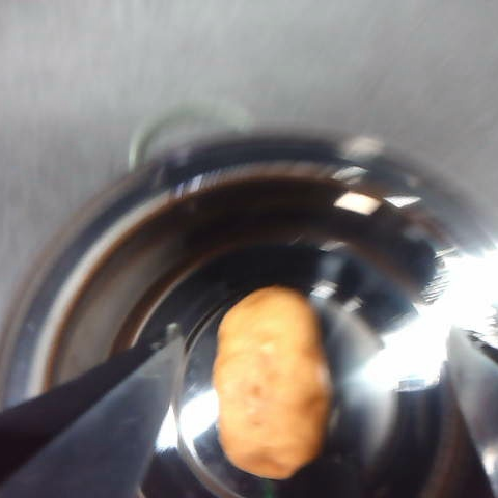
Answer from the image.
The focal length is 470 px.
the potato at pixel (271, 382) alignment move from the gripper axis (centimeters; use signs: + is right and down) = -2.2, 6.6
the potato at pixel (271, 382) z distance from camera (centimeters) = 22.0
